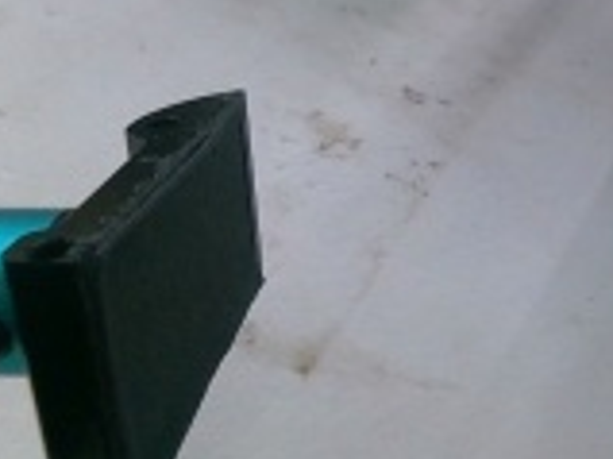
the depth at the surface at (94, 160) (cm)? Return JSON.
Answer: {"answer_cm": 25.1}
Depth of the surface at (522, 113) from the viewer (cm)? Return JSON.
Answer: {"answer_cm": 25.6}
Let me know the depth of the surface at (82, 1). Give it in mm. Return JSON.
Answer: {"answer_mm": 300}
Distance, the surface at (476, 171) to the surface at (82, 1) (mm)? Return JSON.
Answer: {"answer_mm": 150}
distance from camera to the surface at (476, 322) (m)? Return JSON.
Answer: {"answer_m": 0.209}
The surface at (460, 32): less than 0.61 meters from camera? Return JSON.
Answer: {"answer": true}
